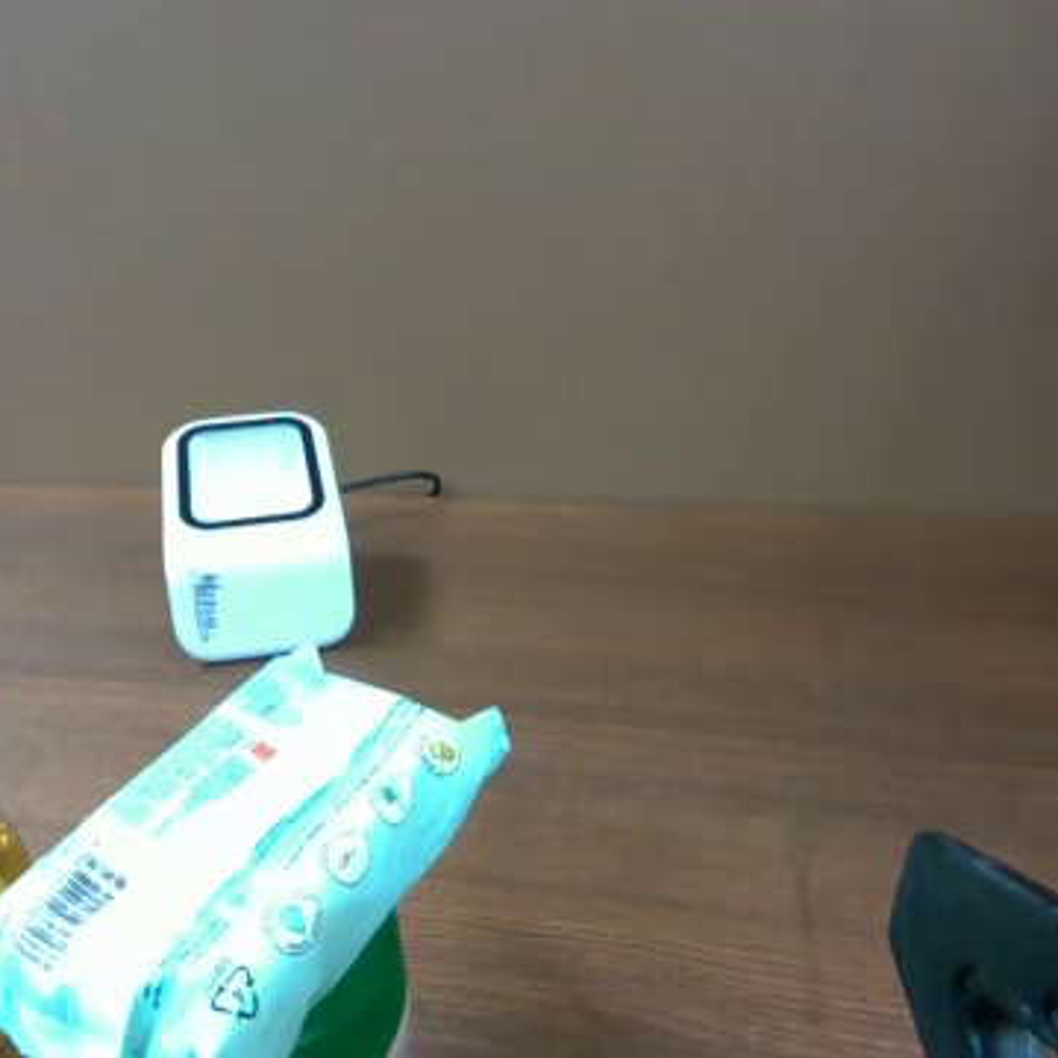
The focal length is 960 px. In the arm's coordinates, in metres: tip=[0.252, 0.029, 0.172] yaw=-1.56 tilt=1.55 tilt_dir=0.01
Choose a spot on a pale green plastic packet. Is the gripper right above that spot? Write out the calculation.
Pale green plastic packet: pixel (186, 924)
Where the gripper would land: below the image
Gap right in the image ≈ -0.050 m
Gap up in the image ≈ 0.063 m
Image right, in the arm's axes = (cos(yaw), sin(yaw)) = (cos(-1.56), sin(-1.56)) = (0.011, -1.000)
Image up, in the arm's axes = (-sin(yaw), cos(yaw)) = (1.000, 0.011)
Move = gap right × image right + gap up × image up = -0.050 × (0.011, -1.000) + 0.063 × (1.000, 0.011) = (0.062, 0.051) m
Goal = tip + move = (0.252, 0.029) + (0.062, 0.051) = (0.314, 0.080) m
Length of the move = √(0.062² + 0.051²) = 0.080 m
Lined up (within 0.02 m)? 0.080 ≥ 0.02, so no
